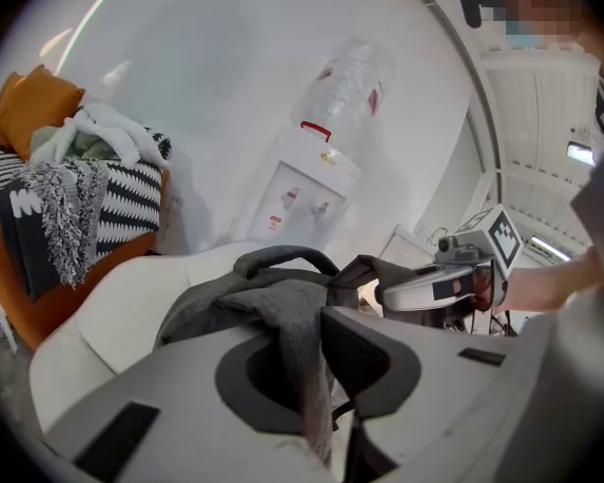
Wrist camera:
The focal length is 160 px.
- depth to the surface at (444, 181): 106 cm
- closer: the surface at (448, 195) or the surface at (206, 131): the surface at (206, 131)
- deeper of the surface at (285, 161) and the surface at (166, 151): the surface at (166, 151)
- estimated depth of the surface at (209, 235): 70 cm
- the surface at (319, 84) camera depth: 38 cm
